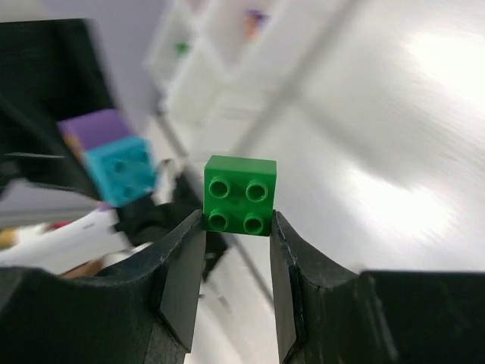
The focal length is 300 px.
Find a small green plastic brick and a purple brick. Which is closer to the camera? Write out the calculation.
Small green plastic brick: pixel (239, 185), depth ≈ 12.7 cm
Purple brick: pixel (95, 129), depth ≈ 17.6 cm
Comparison: 12.7 < 17.6
Closer: small green plastic brick
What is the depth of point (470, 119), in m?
0.243
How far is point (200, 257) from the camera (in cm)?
12.7
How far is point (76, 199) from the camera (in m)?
0.747
